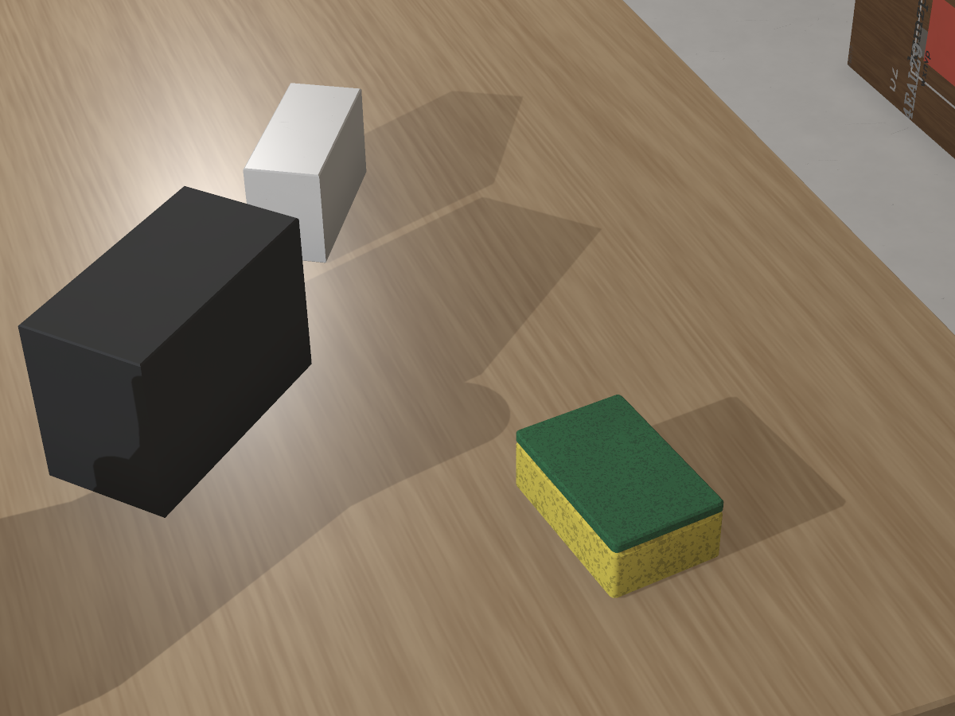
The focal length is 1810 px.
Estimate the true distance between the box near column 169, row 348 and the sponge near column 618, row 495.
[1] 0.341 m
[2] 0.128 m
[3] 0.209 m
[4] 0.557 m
[3] 0.209 m
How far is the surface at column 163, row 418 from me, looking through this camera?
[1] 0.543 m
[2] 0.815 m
[2] 0.815 m
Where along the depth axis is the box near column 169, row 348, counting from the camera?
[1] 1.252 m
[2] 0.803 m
[2] 0.803 m
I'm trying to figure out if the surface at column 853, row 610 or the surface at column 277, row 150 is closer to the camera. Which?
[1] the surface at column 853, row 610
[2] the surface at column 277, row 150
[1] the surface at column 853, row 610
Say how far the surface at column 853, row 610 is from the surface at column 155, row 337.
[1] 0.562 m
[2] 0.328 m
[2] 0.328 m
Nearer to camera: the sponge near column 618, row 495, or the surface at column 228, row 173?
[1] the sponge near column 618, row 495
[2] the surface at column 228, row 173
[1] the sponge near column 618, row 495
